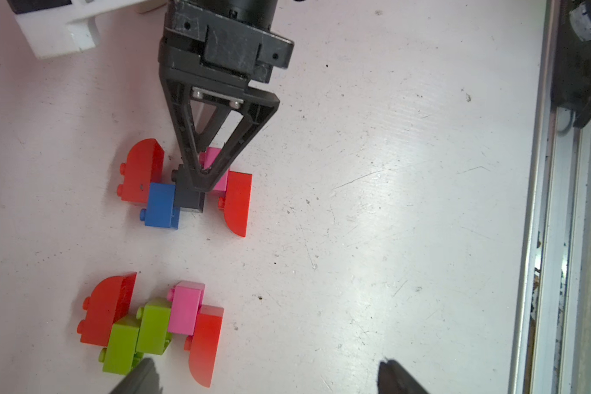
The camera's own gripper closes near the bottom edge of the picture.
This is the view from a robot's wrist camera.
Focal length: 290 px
the metal rail at (x=548, y=225) axial distance ahead of gripper ... 191 mm
end effector lateral offset to the metal rail at (x=548, y=225) ... right by 286 mm
